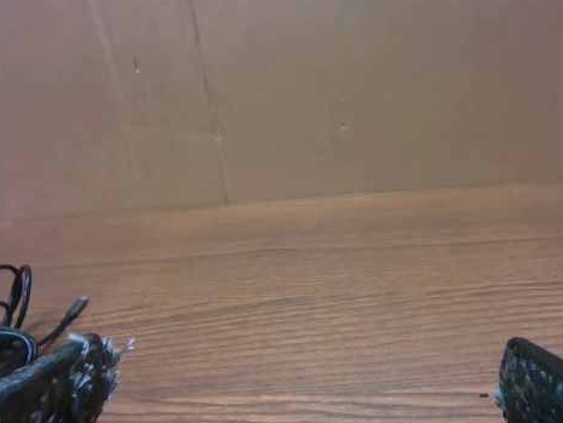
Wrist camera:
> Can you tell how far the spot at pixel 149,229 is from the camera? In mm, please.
611mm.
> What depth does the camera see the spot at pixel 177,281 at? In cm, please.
46.7cm.
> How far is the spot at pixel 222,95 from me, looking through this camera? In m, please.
0.591m.
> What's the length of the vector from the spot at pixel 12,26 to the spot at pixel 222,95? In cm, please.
30.8cm.
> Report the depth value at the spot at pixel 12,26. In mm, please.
585mm.
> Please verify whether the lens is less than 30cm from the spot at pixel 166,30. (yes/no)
No.
